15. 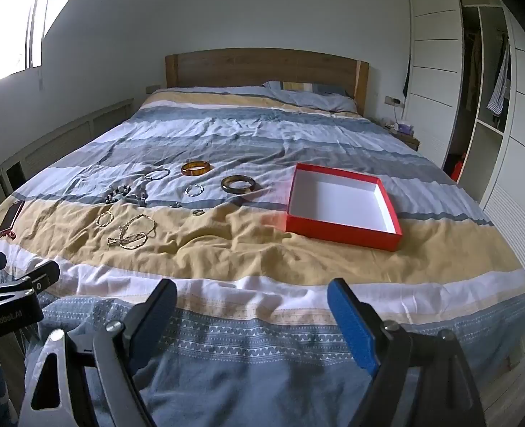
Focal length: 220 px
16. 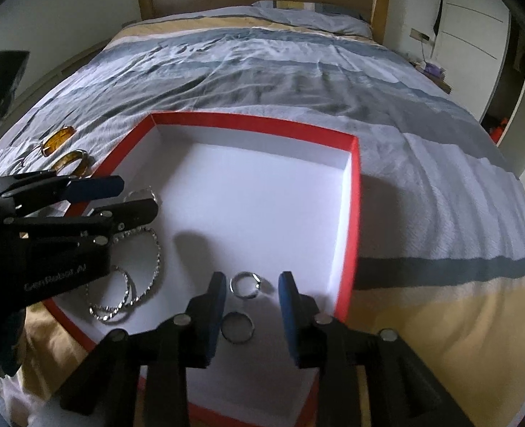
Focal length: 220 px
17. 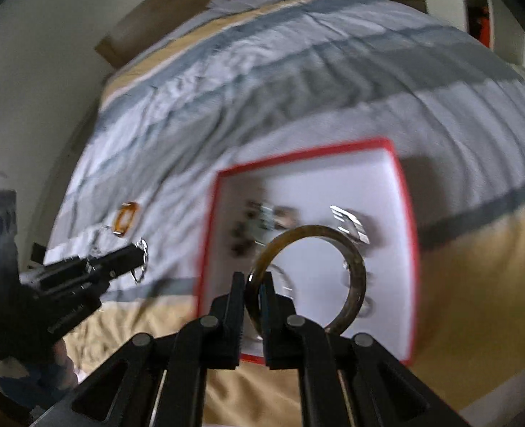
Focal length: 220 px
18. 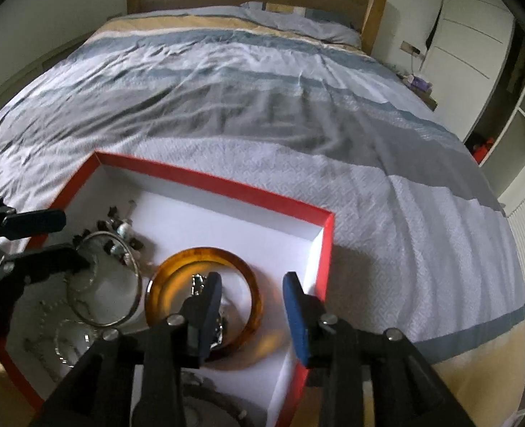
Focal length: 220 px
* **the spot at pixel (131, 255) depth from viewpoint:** 13.4 centimetres.
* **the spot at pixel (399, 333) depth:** 6.4 centimetres.
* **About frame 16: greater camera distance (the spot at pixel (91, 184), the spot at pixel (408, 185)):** The spot at pixel (408, 185).
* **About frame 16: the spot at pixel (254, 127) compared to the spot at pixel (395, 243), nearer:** The spot at pixel (395, 243).
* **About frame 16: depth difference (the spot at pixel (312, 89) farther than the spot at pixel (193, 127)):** 9.3 centimetres.
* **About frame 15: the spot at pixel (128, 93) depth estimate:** 172.3 centimetres.
